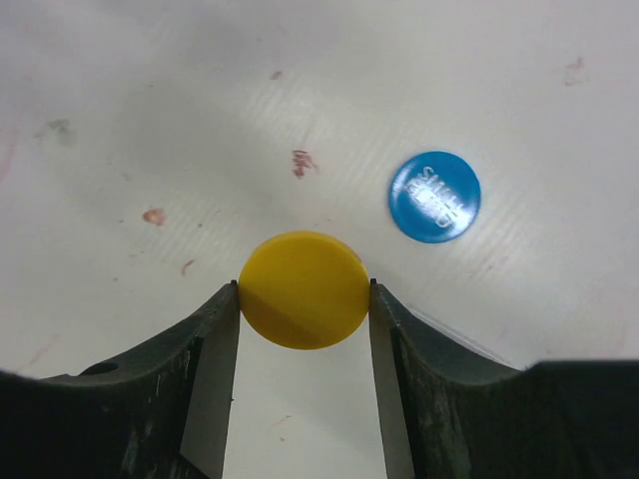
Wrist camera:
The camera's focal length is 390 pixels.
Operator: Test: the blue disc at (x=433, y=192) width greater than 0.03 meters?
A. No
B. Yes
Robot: B. Yes
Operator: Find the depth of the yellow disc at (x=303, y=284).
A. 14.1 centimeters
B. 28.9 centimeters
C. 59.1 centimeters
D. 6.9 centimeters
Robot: A. 14.1 centimeters
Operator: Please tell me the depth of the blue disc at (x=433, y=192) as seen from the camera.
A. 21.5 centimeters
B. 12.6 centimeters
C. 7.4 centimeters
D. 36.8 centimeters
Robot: A. 21.5 centimeters
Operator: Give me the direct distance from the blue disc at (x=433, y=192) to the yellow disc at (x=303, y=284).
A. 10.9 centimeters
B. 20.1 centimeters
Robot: A. 10.9 centimeters
